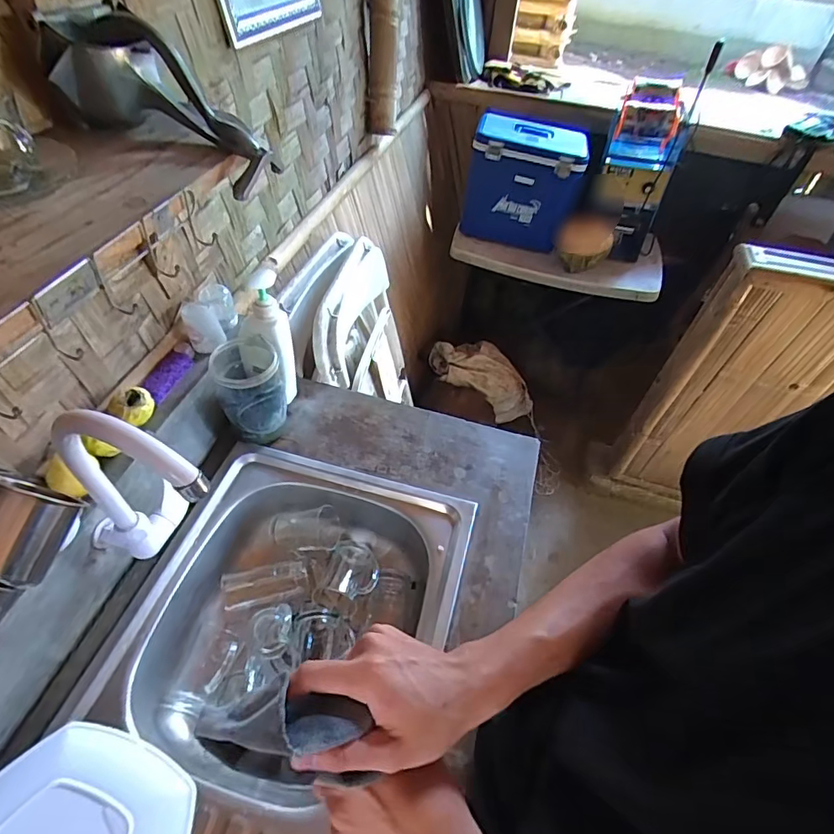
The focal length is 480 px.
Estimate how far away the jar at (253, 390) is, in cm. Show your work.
Edge pixels: (236, 337), (264, 443)
Physical size ≈ 17.5 cm
Size in the image = √((264 − 236)² + (443 − 337)²) = 110 px
Distance from the camera = focal length × physical size ÷ size in the image = 480 × 17.5 ÷ 110 = 76.4 cm
